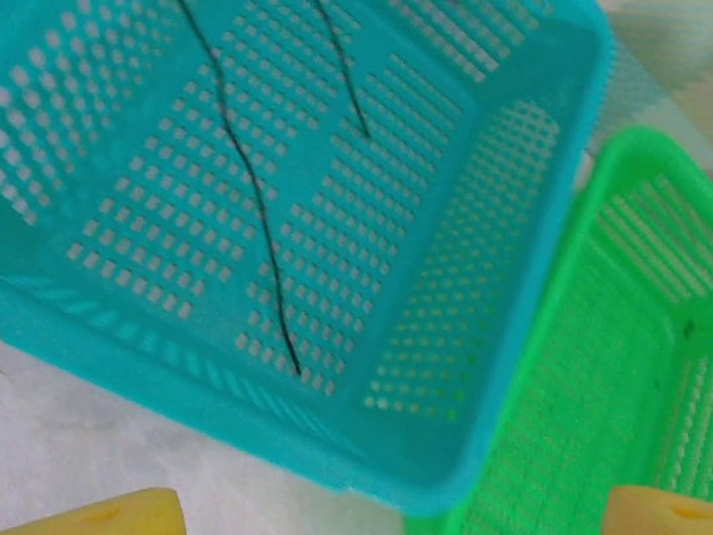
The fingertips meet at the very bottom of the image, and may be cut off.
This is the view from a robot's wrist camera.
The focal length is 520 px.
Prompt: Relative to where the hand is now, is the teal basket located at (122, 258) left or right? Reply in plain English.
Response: Horizontally, the teal basket located at (122, 258) is offset from the gripper to the left.

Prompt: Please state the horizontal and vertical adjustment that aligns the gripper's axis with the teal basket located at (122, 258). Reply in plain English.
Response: To center the teal basket located at (122, 258) on the tool axis, the gripper moves 5.7 in left and 0.8 in down.

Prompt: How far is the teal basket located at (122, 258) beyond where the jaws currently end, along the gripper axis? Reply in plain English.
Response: Counting only the direction the gripper points, the teal basket located at (122, 258) is ahead of the jaw tips by 7.8 in.

